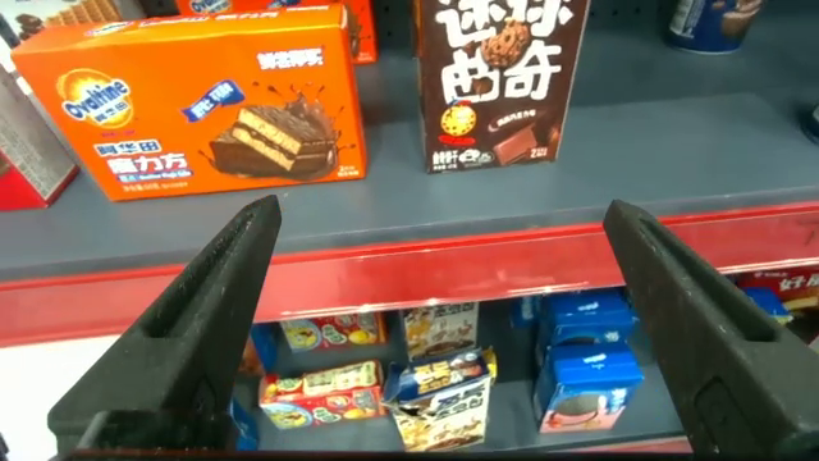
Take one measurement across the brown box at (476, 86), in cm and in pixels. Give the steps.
Physical size ≈ 9.2 cm
Edge pixels: (421, 86), (571, 86)
Size in pixels = 571 - 421 = 150 px
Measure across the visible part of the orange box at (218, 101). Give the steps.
Physical size ≈ 18.0 cm
Edge pixels: (53, 117), (355, 89)
Size in pixels = √((355 - 53)² + (117 - 89)²) = 303 px
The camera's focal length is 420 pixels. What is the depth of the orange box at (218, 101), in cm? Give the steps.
Distance from the camera = focal length × physical size / size in pixels = 420 × 18.0 / 303 = 25.0 cm
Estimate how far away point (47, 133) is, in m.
0.296
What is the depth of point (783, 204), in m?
0.258
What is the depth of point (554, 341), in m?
0.548
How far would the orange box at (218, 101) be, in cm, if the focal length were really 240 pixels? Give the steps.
Distance from the camera = focal length × physical size / size in pixels = 240 × 18.0 / 303 = 14.3 cm
